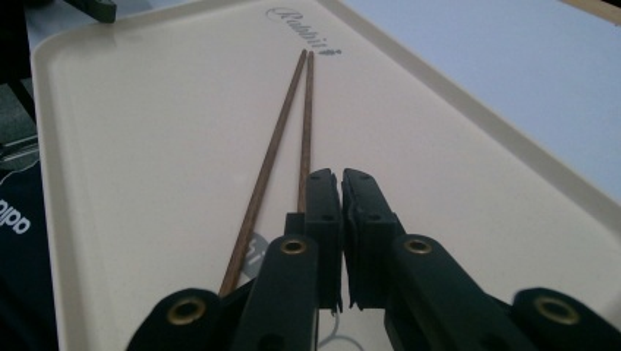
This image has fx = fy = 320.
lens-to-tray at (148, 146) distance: 20.7 centimetres
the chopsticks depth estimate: 22.1 centimetres
